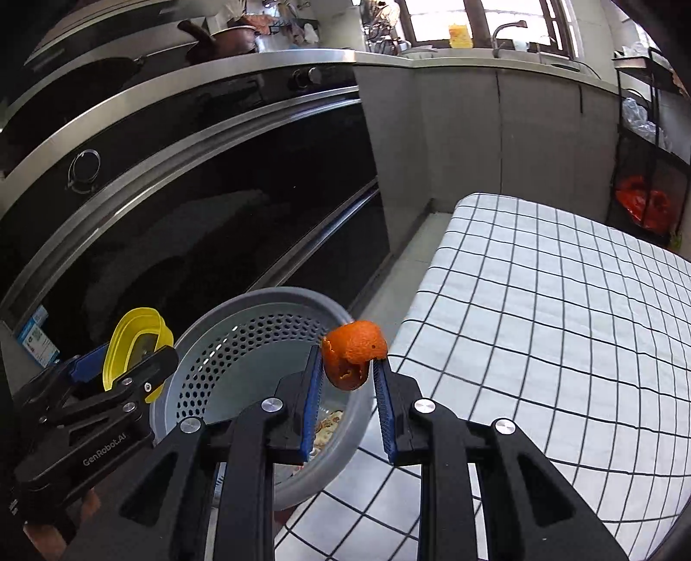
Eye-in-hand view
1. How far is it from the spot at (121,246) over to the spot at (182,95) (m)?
0.240
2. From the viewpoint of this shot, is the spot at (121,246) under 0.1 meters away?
Nope
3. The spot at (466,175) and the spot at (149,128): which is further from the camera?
spot at (466,175)
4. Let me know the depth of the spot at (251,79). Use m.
0.334
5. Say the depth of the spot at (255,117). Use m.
0.376
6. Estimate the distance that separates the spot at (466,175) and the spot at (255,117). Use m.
1.002
